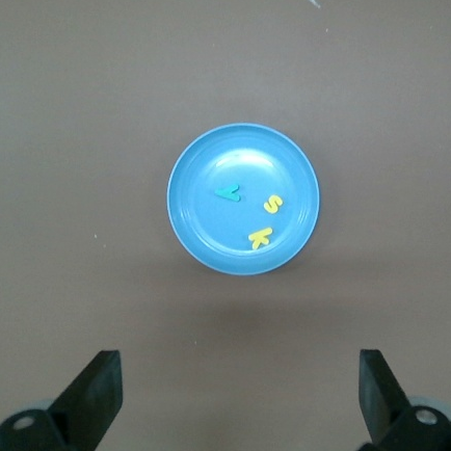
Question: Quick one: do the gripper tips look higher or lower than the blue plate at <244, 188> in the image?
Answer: lower

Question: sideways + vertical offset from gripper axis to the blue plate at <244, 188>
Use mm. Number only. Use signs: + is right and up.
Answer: (-21, 53)

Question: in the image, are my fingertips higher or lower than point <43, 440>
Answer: higher

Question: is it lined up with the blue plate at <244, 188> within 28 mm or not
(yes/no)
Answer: no

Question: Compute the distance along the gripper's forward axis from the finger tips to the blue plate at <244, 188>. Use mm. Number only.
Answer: 383

